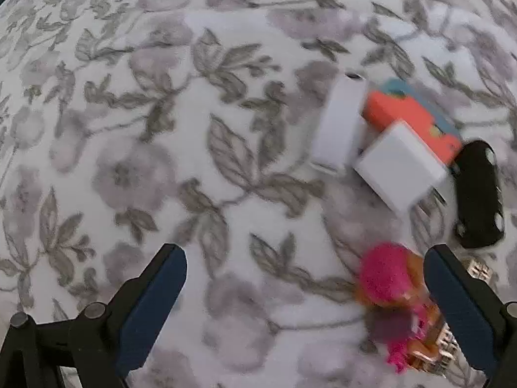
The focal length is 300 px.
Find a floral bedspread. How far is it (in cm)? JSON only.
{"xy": [138, 101], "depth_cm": 21.5}
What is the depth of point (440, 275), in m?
0.095
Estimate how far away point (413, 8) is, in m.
0.253
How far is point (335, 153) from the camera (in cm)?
17.2
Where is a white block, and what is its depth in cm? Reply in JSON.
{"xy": [398, 165], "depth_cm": 17.0}
